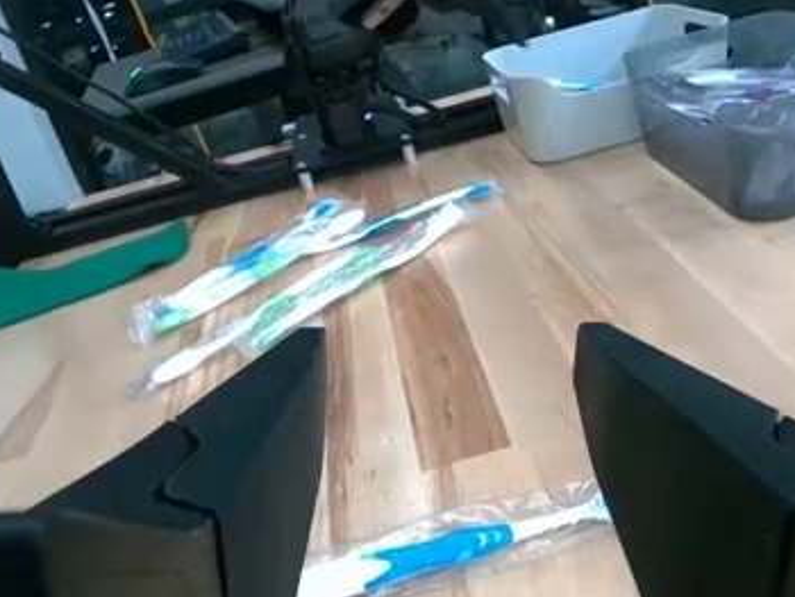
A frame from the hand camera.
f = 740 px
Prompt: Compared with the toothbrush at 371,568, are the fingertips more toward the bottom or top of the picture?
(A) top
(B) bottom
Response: (A) top

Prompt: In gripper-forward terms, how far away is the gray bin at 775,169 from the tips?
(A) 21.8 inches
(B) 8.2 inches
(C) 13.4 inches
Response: (C) 13.4 inches

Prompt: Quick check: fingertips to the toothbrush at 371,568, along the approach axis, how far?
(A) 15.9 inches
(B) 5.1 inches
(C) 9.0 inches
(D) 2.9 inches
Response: (B) 5.1 inches

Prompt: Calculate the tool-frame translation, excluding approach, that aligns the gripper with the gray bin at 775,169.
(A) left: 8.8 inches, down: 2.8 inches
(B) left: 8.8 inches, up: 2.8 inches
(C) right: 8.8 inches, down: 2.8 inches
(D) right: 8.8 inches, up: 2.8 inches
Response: (C) right: 8.8 inches, down: 2.8 inches

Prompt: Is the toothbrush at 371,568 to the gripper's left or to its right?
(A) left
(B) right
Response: (A) left

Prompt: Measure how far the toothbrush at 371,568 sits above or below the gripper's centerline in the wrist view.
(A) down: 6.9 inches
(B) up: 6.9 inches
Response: (A) down: 6.9 inches

